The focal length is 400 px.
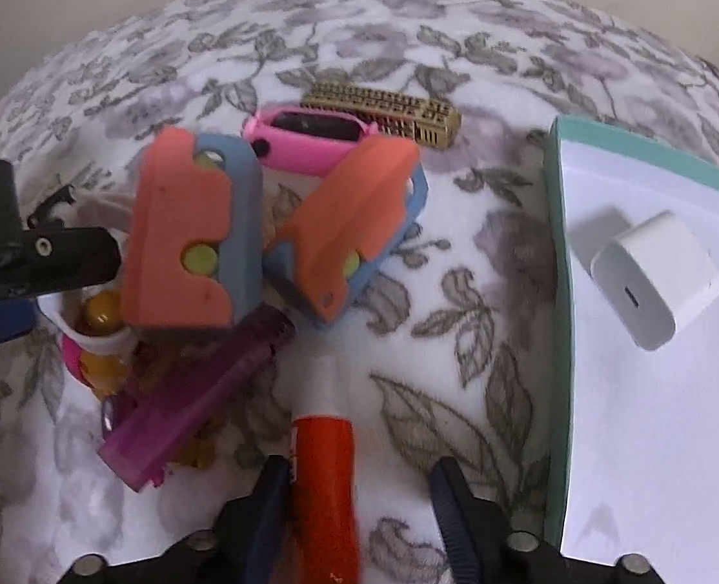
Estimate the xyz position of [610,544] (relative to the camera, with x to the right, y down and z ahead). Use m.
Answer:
(0.089, 0.082, 0.096)

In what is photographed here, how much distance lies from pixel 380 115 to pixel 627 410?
0.169 m

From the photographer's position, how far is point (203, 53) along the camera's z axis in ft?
0.920

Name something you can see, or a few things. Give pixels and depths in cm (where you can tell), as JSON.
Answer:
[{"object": "gold bar", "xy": [383, 110], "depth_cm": 18.3}, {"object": "white charger", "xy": [658, 278], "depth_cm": 11.1}, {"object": "pink car", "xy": [312, 140], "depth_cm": 14.3}, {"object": "white cap", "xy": [321, 388], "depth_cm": 13.2}, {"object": "teal-rimmed tray", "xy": [556, 359]}]

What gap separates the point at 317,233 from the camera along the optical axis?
0.122 metres

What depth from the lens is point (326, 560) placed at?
9.2 cm

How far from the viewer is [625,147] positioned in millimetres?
150

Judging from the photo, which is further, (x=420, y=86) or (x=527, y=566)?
(x=420, y=86)

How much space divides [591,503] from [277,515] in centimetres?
10.4

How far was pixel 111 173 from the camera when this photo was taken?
218 millimetres

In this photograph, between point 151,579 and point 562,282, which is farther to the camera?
point 562,282

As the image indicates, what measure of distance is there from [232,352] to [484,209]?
0.118m

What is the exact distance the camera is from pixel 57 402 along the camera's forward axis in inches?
5.76

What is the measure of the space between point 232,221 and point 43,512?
0.535ft

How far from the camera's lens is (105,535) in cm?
11.6

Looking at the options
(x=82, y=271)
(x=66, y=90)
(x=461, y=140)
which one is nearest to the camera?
(x=82, y=271)

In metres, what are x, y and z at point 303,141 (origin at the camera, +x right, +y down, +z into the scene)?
(-0.021, -0.057, 0.142)

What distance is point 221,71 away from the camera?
0.252m
